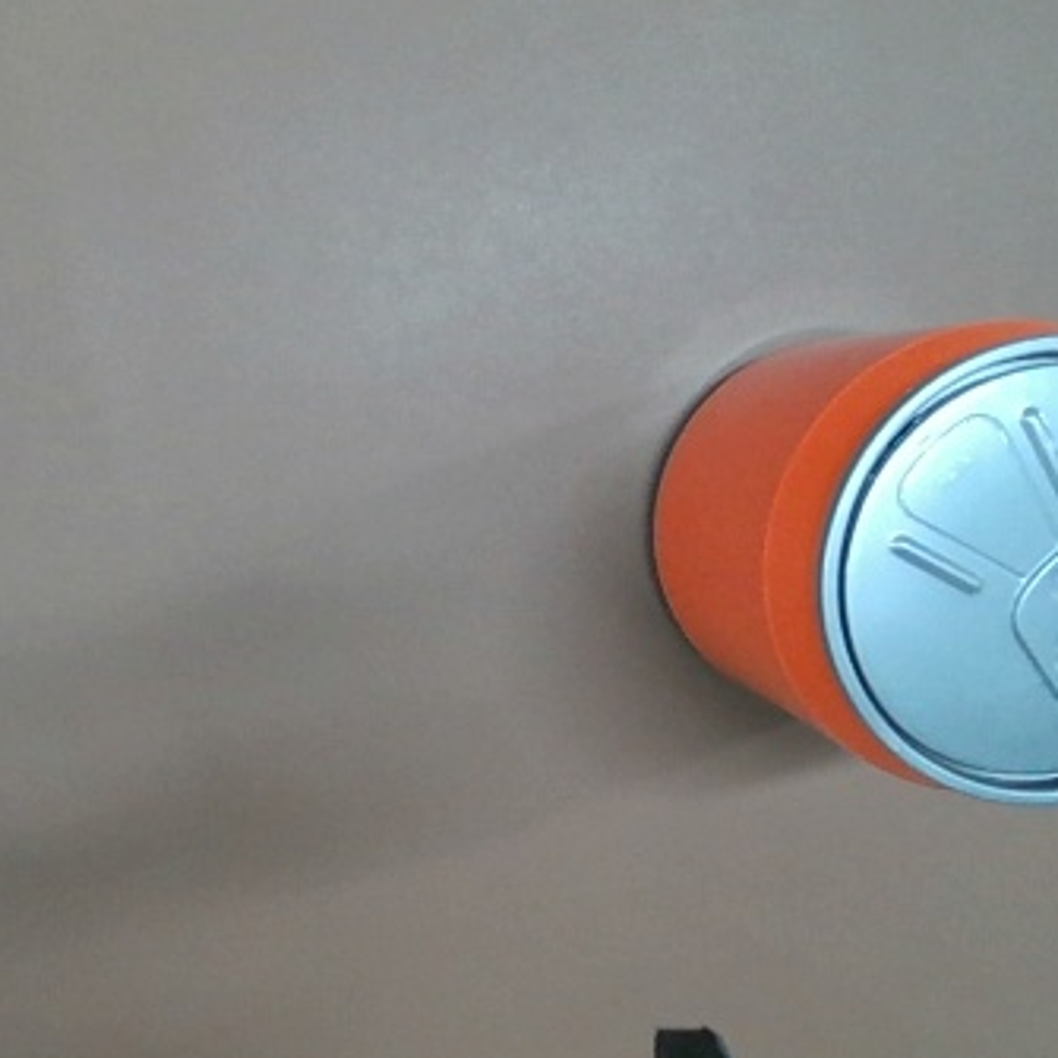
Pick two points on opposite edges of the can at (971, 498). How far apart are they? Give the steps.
True size ≈ 16.9 cm
Endpoints: (971, 323), (971, 794)
Apparent size = 794 - 323 = 471 px
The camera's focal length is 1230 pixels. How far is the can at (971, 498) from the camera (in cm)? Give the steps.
Distance = focal length * true size / apparent size = 1230 * 16.9 / 471 = 44.1 cm
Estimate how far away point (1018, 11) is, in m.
0.586
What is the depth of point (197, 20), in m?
0.577
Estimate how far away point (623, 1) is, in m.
0.581
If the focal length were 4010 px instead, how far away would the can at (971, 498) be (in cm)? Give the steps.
Distance = focal length * true size / apparent size = 4010 * 16.9 / 471 = 143.9 cm
